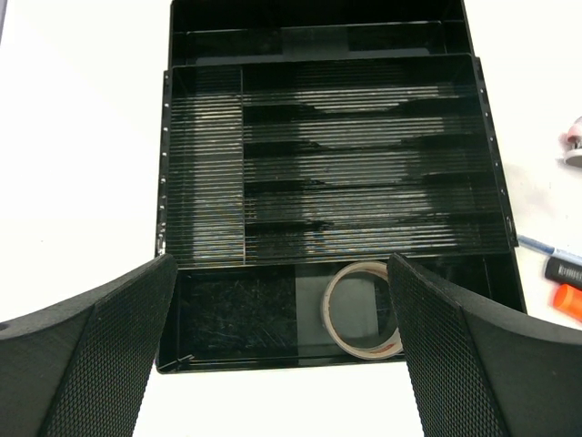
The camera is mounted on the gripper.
Query: Where along the depth axis is the tape roll near (391,346), counting from the camera, in cm?
Result: It's 31.1cm away.
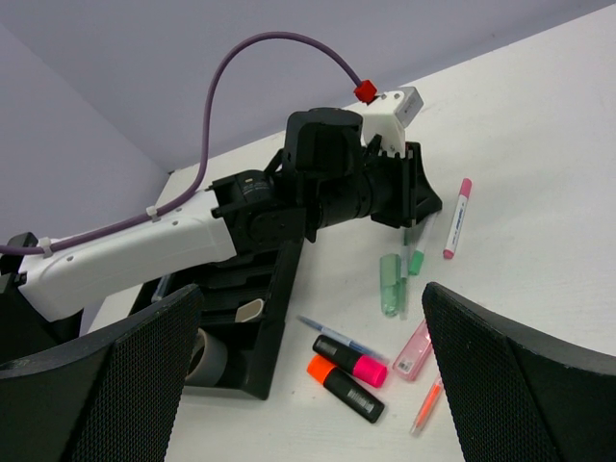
Query: Where along the depth axis is the thin orange pen, counting from the camera, in cm?
Result: It's 38.0cm away.
